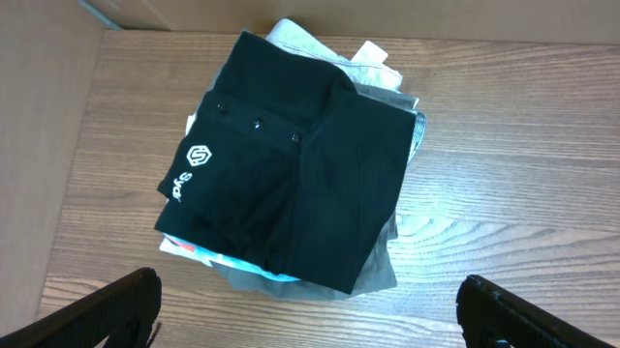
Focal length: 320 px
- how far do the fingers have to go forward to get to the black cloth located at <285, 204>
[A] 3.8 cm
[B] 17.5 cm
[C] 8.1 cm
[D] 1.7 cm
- [B]
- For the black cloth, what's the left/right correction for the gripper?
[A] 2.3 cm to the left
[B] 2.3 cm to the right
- [A]
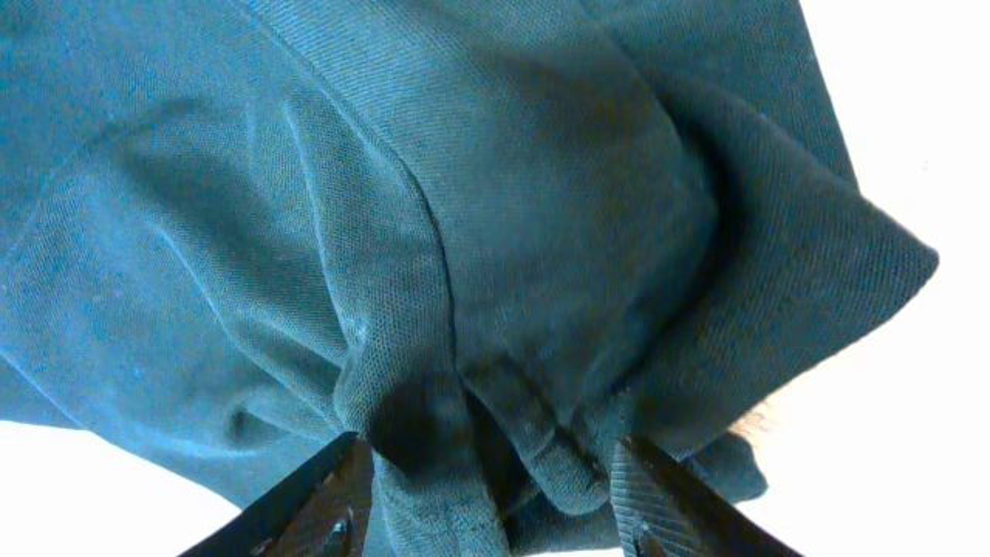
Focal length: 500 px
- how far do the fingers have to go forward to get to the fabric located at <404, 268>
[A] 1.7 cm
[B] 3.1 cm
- [B]
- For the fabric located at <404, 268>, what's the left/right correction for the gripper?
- 1.9 cm to the left.
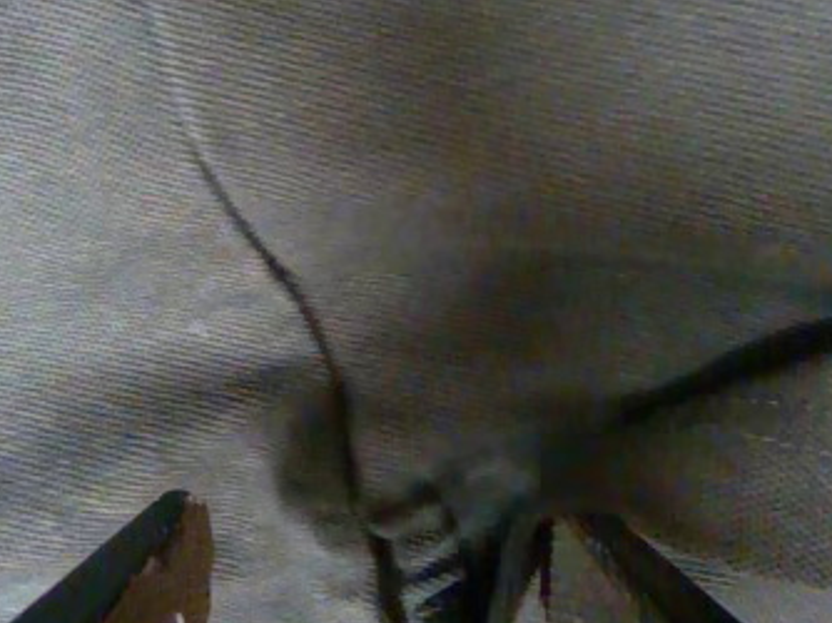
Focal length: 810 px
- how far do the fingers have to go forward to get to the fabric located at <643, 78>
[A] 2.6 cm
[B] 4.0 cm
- [A]
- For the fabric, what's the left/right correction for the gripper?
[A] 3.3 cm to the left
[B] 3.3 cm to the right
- [B]
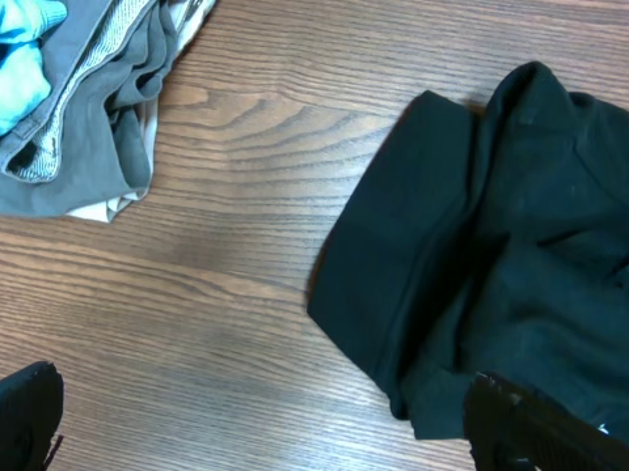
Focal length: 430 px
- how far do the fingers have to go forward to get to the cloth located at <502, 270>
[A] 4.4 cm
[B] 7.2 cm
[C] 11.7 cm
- [C]
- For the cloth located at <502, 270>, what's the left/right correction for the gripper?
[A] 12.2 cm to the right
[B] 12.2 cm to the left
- [A]
